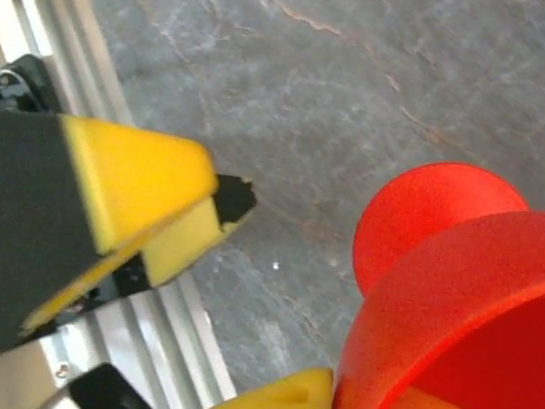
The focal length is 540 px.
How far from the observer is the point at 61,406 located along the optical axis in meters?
0.193

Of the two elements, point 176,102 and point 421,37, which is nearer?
point 421,37

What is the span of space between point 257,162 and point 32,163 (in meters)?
0.238

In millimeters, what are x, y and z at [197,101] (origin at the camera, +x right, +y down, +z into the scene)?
(-52, -72, 386)

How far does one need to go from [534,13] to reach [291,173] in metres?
0.183

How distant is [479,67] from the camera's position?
0.321 meters

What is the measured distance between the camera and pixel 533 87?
309mm

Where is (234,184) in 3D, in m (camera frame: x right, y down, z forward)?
(-0.017, -0.009, 0.248)

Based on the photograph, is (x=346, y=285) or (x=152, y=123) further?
(x=152, y=123)

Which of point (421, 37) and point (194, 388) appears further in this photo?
point (194, 388)

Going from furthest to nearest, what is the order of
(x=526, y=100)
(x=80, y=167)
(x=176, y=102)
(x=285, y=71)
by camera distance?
(x=176, y=102), (x=285, y=71), (x=526, y=100), (x=80, y=167)

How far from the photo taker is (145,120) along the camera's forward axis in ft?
1.308

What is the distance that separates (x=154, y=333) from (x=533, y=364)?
308 millimetres

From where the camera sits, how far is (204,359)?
1.230 feet

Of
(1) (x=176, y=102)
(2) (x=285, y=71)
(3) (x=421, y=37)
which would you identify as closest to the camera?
(3) (x=421, y=37)

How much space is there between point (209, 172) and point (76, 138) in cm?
3.7

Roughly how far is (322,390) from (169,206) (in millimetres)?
77

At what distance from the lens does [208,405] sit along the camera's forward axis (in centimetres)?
37.6

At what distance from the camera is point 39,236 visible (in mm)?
134

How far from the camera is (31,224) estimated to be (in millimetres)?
134

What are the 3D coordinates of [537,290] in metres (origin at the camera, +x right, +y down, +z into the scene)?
(0.030, 0.010, 0.059)

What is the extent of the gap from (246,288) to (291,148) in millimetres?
97

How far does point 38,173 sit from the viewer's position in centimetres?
13.5
